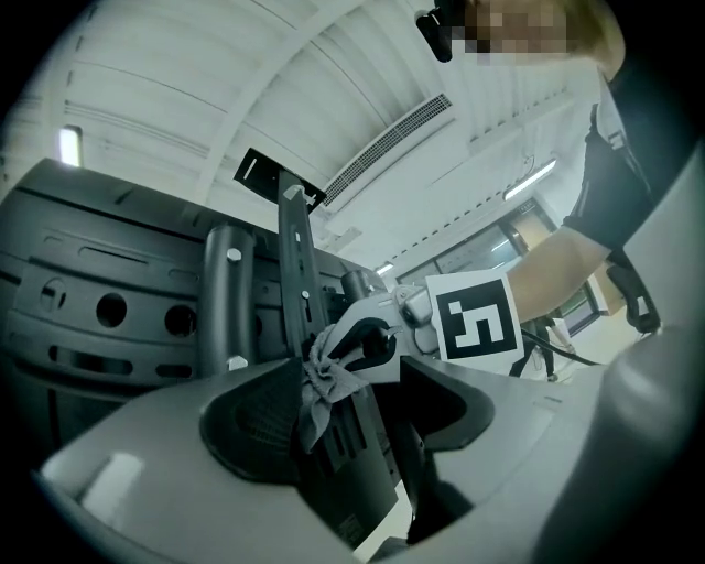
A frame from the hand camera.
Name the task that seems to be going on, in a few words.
Wiping equipment with a cloth

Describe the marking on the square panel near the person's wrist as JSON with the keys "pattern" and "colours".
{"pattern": "blocky square fiducial marker", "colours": ["black", "white"]}

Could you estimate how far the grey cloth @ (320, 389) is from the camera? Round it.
0.13 m.

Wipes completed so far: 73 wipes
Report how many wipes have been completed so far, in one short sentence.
So far, 73 wipes have been completed.

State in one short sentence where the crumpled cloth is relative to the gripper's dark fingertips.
The crumpled cloth is between the gripper's two dark fingertips.

